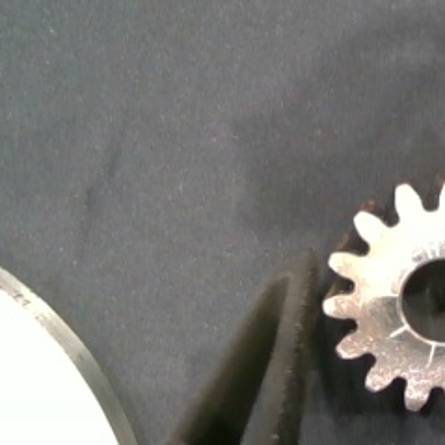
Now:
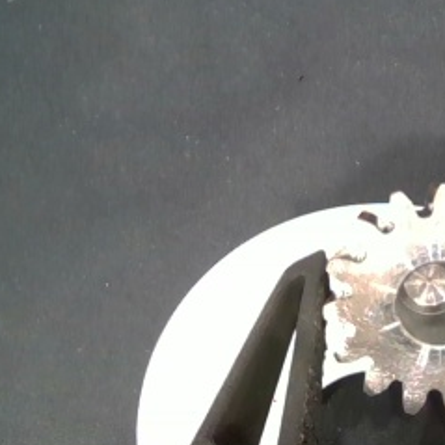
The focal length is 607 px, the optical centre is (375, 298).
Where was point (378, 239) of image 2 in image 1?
moved
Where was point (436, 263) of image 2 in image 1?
moved
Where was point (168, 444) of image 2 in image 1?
out of view
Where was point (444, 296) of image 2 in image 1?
moved
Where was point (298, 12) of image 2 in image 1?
out of view
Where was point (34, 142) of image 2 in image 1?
out of view
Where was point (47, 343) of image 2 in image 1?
out of view
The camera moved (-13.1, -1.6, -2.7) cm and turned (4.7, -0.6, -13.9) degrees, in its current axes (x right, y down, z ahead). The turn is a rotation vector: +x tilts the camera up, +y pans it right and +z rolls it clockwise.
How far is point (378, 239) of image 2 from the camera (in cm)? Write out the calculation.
In image 1: it moved, so can't triangulate
Depth by eye ≈ 10.5 cm
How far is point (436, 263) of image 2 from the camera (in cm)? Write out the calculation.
In image 1: it moved, so can't triangulate
Depth by eye ≈ 10.7 cm
